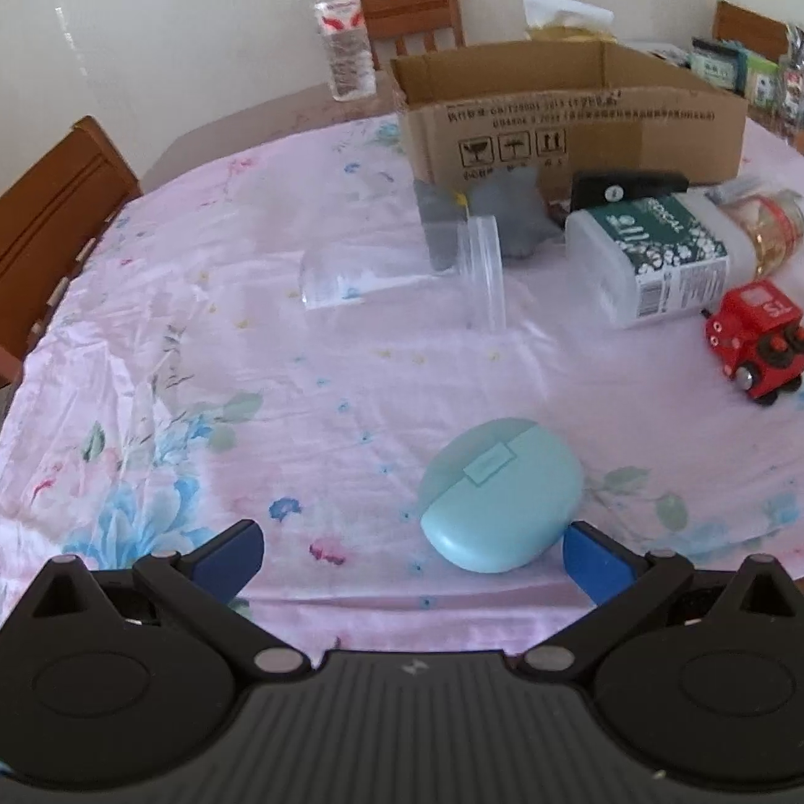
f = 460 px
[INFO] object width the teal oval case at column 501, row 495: 6 centimetres
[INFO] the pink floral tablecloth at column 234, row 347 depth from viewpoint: 24 centimetres
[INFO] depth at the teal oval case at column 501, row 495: 14 centimetres
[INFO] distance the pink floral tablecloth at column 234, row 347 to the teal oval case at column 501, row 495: 17 centimetres
